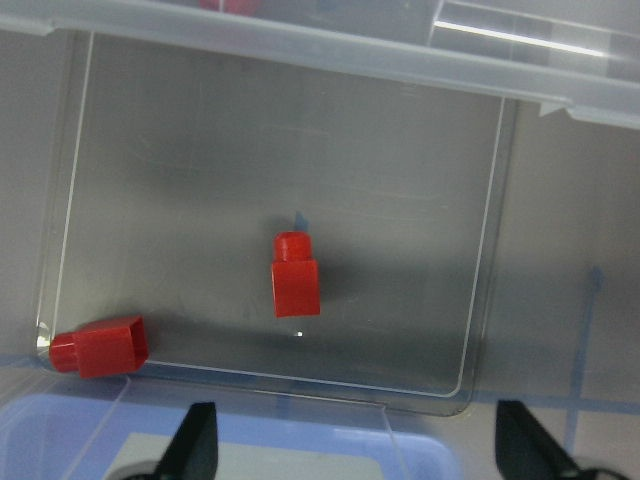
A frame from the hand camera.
1. How far is the point at [246, 258] from where the picture was taken? In centimeters, please. Roughly is fine. Digits only.
35
2. The point at [360, 261] from the point at [248, 437], distance? In centimeters, please. Roughly is fine. Digits only.
15
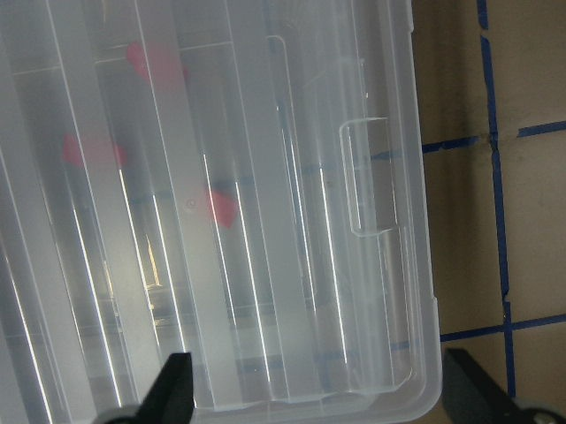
3. How far is the point at [531, 247] from where the picture was taken? In centimeters, please. Roughly is fine. Digits only.
50
4. The point at [531, 247] from the point at [527, 49], distance? In centimeters, please. Roughly is fine. Digits only.
23
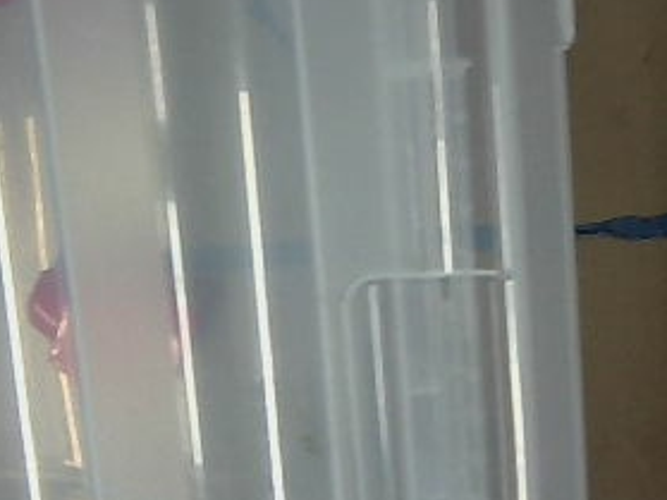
5. How far is the point at [582, 22] from where the picture was taken? In centimeters, please. Roughly is fine. Digits only.
41
6. The point at [541, 350] from the point at [582, 22], distance? In centimeters, please. Roughly is fine. Digits only.
20
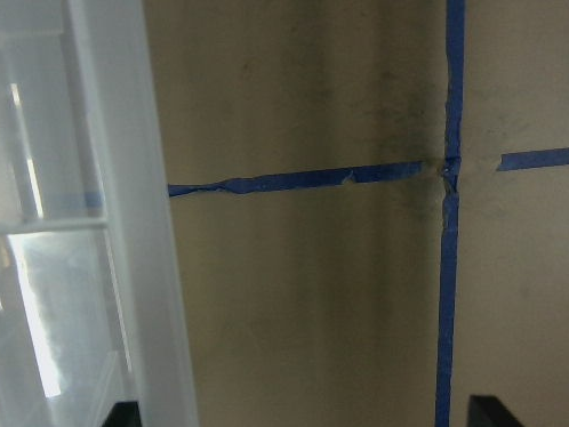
7. How far is the point at [401, 311] from where the picture was taken? In centimeters, please. Roughly is fine. Digits only.
34
8. The point at [345, 409] from the point at [401, 311], distance? In centimeters, please. Roughly is fine. Digits only.
8
